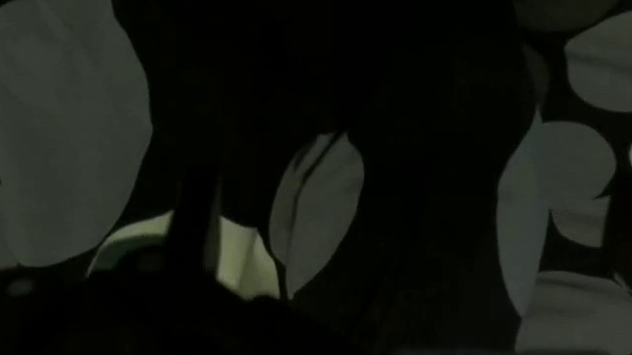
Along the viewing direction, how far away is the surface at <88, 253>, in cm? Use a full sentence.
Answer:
From the viewpoint of this photo, the surface at <88, 253> is 32 cm away.
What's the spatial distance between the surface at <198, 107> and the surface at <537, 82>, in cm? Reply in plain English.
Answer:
Straight-line distance, the surface at <198, 107> to the surface at <537, 82>: 14 cm.
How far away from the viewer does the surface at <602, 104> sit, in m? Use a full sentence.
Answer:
The z-distance from the camera to the surface at <602, 104> is 0.29 m.
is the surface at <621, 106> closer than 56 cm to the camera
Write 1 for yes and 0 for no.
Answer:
1
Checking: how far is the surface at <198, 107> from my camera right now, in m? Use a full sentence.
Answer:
The z-distance from the camera to the surface at <198, 107> is 0.29 m.
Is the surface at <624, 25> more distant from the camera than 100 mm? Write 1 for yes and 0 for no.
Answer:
1
